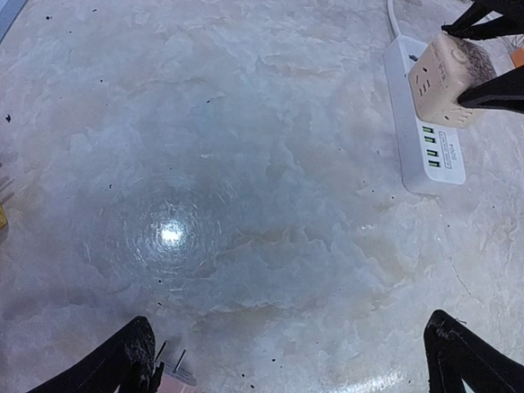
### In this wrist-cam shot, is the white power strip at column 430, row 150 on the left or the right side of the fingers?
The white power strip at column 430, row 150? right.

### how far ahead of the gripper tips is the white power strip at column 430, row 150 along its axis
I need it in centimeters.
Still 16.3 centimeters.

